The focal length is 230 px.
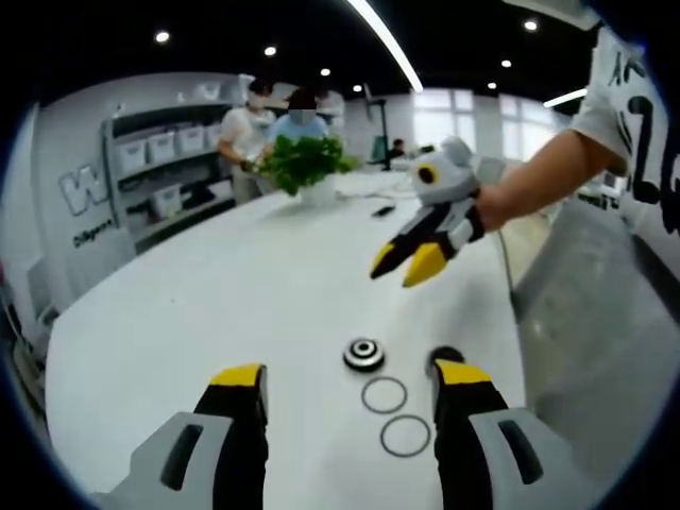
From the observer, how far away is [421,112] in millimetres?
3866

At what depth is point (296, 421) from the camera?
171 millimetres

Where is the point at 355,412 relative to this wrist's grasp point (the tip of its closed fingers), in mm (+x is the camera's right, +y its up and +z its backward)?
(5, -85, -63)

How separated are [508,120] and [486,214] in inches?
198.20

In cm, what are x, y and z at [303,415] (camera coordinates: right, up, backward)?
(-4.1, -14.9, -17.7)

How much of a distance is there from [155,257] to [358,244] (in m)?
0.737

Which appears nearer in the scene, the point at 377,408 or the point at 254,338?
the point at 377,408

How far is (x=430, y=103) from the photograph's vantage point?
369.5 cm

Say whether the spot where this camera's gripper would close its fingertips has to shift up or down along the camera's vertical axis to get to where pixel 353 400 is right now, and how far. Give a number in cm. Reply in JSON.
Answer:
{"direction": "down", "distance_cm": 7.8}

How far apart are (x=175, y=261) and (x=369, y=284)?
0.588 meters

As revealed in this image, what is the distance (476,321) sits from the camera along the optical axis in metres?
0.261

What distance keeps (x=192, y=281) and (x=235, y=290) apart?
15.0 centimetres

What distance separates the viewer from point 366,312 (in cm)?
30.7

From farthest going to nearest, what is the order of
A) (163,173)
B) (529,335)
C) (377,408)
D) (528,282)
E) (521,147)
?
(521,147) → (163,173) → (528,282) → (529,335) → (377,408)

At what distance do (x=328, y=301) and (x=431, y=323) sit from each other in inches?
6.11

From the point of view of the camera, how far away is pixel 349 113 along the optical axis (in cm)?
425.3

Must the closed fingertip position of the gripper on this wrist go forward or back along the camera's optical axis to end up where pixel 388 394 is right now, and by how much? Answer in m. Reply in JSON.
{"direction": "forward", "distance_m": 0.077}

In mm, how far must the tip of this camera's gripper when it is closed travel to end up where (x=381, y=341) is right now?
153

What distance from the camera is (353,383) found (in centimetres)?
21.0

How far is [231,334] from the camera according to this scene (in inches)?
11.17

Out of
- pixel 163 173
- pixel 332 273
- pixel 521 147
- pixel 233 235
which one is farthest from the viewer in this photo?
pixel 521 147

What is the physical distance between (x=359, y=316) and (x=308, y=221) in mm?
481

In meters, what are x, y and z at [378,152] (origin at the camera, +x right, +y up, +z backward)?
(0.298, 0.991, -1.883)

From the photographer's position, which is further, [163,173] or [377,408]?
[163,173]

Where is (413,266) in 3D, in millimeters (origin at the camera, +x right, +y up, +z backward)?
(63, -5, -204)

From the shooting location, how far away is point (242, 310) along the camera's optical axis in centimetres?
33.1

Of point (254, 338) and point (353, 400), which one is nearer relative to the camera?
point (353, 400)
